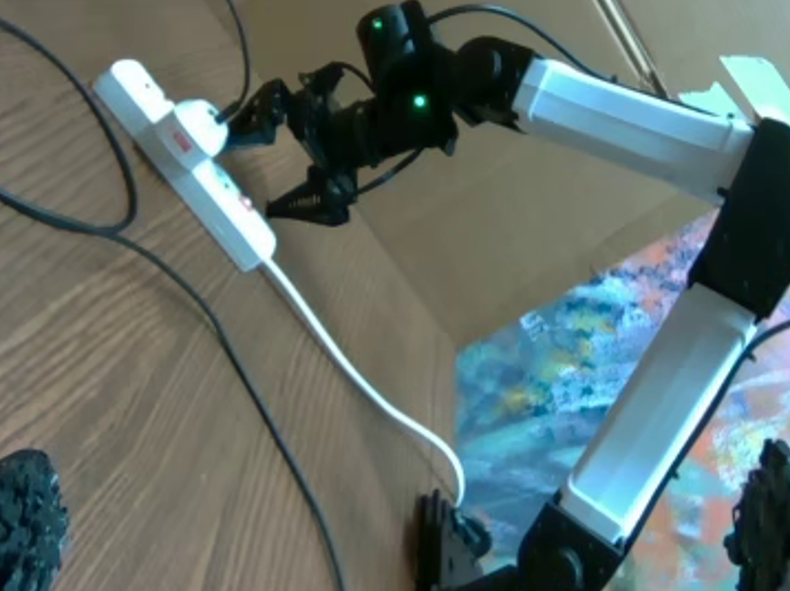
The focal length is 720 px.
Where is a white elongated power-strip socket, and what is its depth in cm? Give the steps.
Pixel: (175, 129)
Endpoints: (122, 61), (274, 247)
Size in the image = sqrt((274 - 122)^2 + (247 - 61)^2) = 240 px
True size ≈ 20.2 cm
Depth = focal length * true size / size in the image = 720 * 20.2 / 240 = 60.6 cm
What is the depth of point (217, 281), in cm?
58.9
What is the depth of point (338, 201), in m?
0.67
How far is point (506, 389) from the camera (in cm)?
114.7
